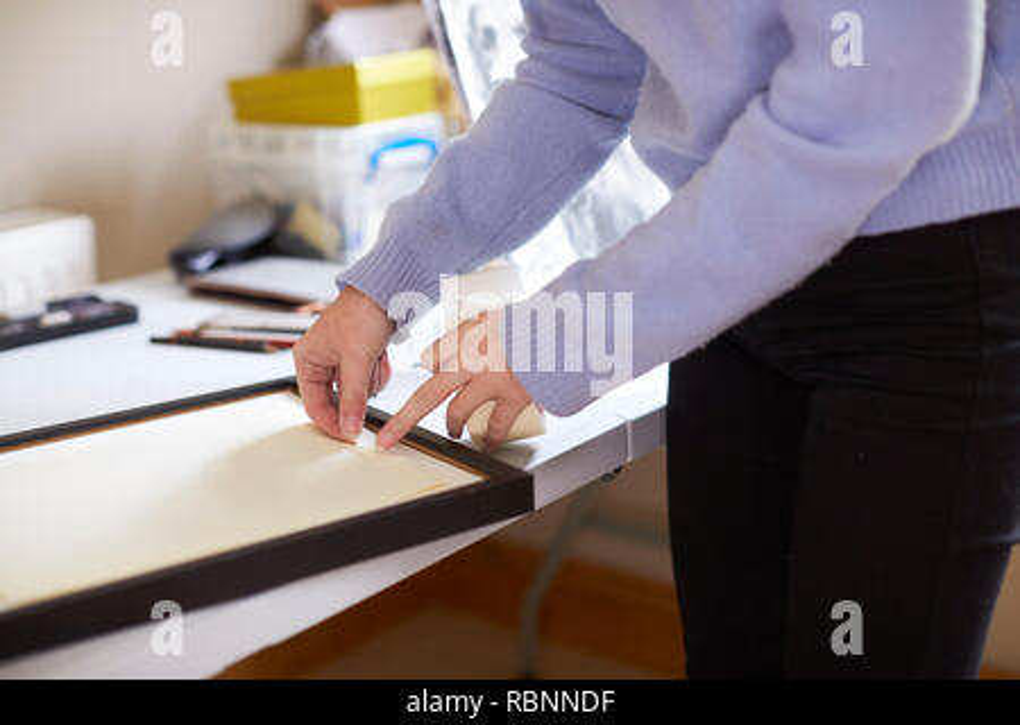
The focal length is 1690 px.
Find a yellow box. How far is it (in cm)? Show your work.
Location: (341, 91)
Opposite edges: (234, 103), (436, 80)
Size in pixels = sqrt((436 - 234)**2 + (103 - 80)**2) = 203 px
Physical size ~ 29.8 cm
Depth = focal length * physical size / size in pixels = 1690 * 29.8 / 203 = 248.1 cm
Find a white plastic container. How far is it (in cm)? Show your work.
Location: (329, 168)
Opposite edges: (214, 166), (427, 168)
Size in pixels = sqrt((427 - 214)**2 + (168 - 166)**2) = 213 px
Physical size ~ 31.3 cm
Depth = focal length * physical size / size in pixels = 1690 * 31.3 / 213 = 248.3 cm
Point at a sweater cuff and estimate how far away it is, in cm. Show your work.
Location: (393, 282)
Opposite edges: (354, 263), (436, 302)
Size in pixels = sqrt((436 - 354)**2 + (302 - 263)**2) = 91 px
Physical size ~ 9.4 cm
Depth = focal length * physical size / size in pixels = 1690 * 9.4 / 91 = 174.6 cm
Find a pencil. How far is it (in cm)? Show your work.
Location: (223, 345)
Opposite edges: (150, 338), (286, 347)
Size in pixels = sqrt((286 - 150)**2 + (347 - 338)**2) = 136 px
Physical size ~ 16.5 cm
Depth = focal length * physical size / size in pixels = 1690 * 16.5 / 136 = 205.0 cm
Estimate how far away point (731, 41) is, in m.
1.55
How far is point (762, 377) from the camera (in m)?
1.70
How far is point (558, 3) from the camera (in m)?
1.78
